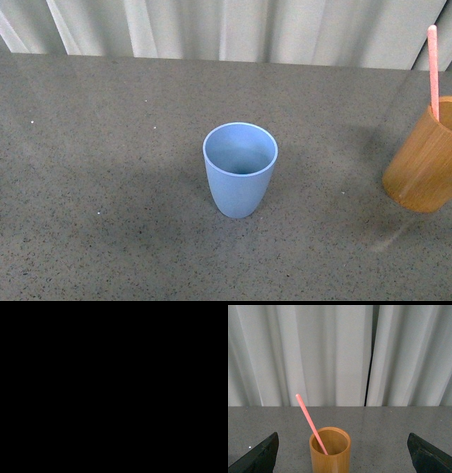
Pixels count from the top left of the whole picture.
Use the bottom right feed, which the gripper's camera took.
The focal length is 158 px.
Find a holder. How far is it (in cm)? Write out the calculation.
Pixel: (330, 472)
Edges: (311, 460), (349, 460)
Span in the image = 349 - 311 = 38 px
Real span ≈ 7.5 cm
Distance = focal length * real span / span in the image = 158 * 7.5 / 38 = 31.2 cm
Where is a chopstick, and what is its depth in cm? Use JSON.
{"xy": [311, 427], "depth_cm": 31.9}
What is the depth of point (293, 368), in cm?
58.4
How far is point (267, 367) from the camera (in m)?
0.586
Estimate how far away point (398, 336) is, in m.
0.559
